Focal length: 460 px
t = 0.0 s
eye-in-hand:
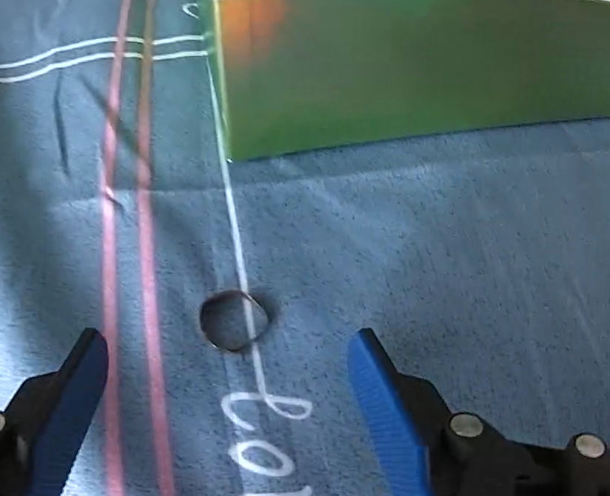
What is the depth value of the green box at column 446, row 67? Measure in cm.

about 14.7 centimeters

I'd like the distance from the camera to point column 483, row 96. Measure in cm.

about 16.7 centimeters

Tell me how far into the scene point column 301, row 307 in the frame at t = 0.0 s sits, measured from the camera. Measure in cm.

about 14.4 centimeters

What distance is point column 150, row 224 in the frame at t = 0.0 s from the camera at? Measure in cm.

about 15.3 centimeters

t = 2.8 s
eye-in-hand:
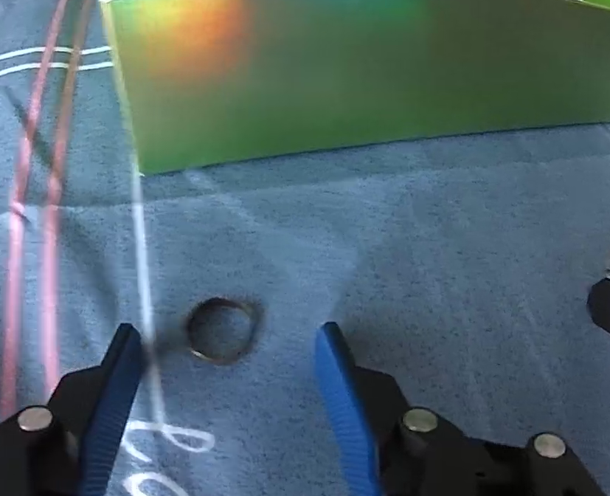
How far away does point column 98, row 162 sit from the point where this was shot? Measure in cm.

about 15.5 centimeters

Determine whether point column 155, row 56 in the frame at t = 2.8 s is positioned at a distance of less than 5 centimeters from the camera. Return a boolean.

false

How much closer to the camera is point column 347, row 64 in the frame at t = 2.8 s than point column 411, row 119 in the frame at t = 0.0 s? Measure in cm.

3.7 centimeters

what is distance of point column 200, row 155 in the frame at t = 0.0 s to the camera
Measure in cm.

about 17.0 centimeters

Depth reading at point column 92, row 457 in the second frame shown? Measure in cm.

about 7.2 centimeters

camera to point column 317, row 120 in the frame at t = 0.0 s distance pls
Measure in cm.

about 15.8 centimeters

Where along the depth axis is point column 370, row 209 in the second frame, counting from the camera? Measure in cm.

about 16.0 centimeters

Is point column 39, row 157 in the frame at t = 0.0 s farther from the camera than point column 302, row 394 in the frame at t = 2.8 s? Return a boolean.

true

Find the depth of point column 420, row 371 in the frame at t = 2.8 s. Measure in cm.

about 13.3 centimeters

